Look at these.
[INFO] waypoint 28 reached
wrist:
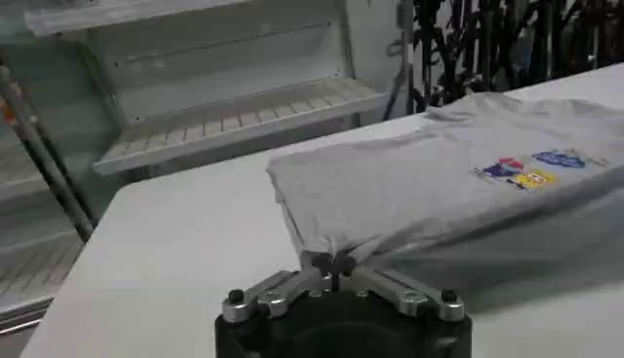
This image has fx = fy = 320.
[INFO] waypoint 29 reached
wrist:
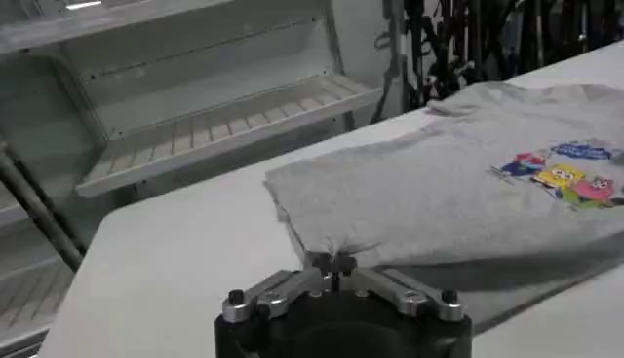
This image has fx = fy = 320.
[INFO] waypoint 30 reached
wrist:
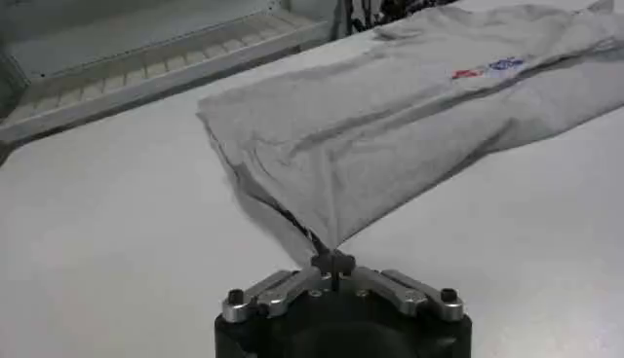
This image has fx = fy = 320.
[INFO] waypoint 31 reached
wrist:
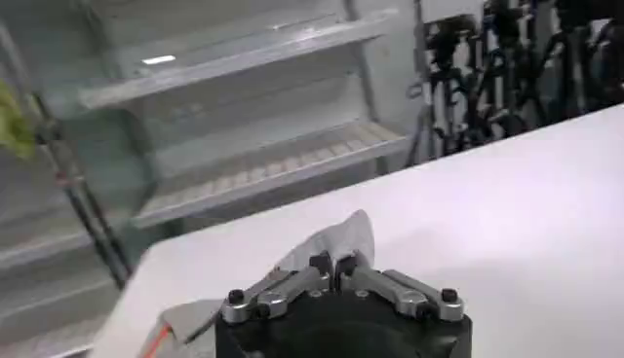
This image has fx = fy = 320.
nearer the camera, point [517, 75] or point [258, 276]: Point [258, 276]
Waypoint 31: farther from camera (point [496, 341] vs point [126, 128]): Point [126, 128]
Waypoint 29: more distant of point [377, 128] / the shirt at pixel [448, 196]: Point [377, 128]
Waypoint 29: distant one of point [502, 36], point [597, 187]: Point [502, 36]
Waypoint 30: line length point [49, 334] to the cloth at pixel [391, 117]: 340 mm
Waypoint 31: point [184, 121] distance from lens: 1243 mm
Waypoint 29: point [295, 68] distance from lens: 1251 mm
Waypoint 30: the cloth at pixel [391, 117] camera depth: 340 mm
